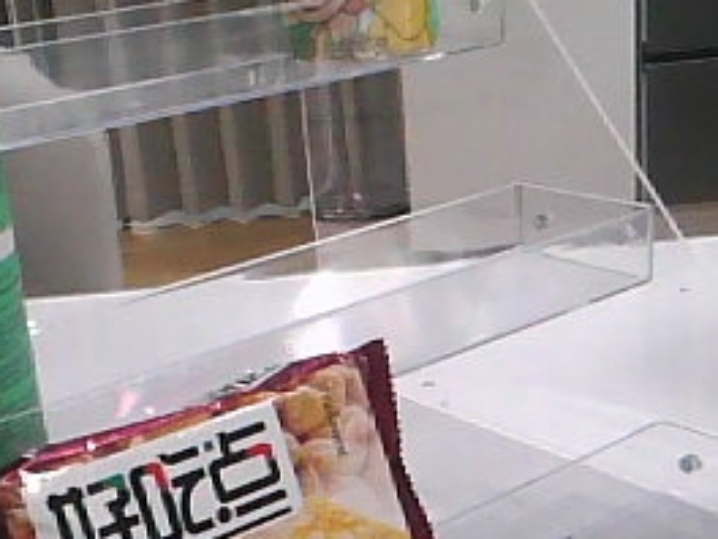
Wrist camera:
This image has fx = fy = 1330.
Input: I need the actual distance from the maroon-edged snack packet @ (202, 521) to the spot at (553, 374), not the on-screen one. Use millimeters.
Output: 390 millimeters
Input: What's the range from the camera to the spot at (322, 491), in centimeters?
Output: 39.2 centimeters
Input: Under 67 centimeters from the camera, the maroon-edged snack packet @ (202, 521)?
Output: yes
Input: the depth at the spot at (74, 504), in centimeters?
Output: 34.7 centimeters
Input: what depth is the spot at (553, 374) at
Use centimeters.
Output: 72.7 centimeters
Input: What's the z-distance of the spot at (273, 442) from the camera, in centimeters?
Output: 38.5 centimeters
